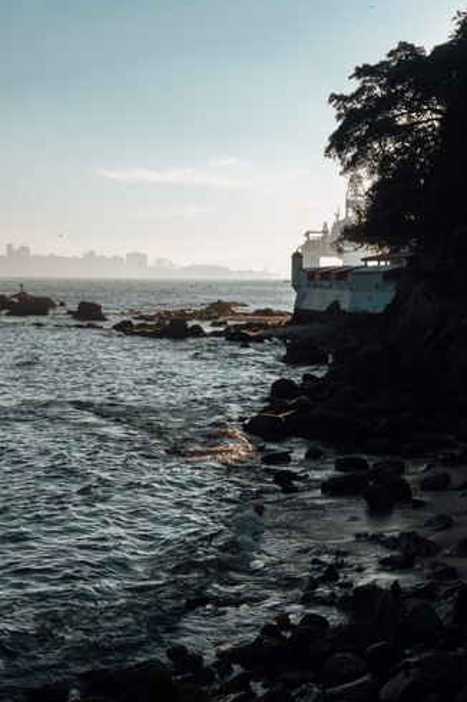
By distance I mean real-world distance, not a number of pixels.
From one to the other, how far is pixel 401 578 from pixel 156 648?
3875 mm

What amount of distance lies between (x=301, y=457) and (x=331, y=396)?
680 centimetres

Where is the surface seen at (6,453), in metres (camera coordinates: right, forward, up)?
(-6.54, 21.57, -2.96)

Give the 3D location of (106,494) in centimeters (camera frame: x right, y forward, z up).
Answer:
(-292, 1720, -332)

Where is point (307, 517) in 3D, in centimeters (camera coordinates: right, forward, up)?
(147, 1483, -333)

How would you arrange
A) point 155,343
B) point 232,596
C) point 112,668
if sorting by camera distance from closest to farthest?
point 112,668, point 232,596, point 155,343

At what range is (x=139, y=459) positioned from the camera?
67.8ft

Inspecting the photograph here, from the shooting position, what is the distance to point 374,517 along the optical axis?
47.4ft

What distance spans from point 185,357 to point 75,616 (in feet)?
124

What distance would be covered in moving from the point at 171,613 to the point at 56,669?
76.2 inches

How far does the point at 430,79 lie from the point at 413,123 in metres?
2.11

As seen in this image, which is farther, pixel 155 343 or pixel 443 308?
pixel 155 343

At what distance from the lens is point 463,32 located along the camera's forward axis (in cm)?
3309

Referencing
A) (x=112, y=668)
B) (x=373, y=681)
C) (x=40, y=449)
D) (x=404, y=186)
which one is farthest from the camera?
(x=404, y=186)

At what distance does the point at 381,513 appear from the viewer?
14628 millimetres

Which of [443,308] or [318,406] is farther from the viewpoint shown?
[443,308]

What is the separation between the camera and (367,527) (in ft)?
45.4

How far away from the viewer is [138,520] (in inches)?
601

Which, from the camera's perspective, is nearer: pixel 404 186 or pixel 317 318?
pixel 404 186

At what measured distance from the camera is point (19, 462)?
807 inches

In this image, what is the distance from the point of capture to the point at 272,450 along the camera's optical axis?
21193mm

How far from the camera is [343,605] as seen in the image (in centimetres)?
1036

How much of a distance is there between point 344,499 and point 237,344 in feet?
135
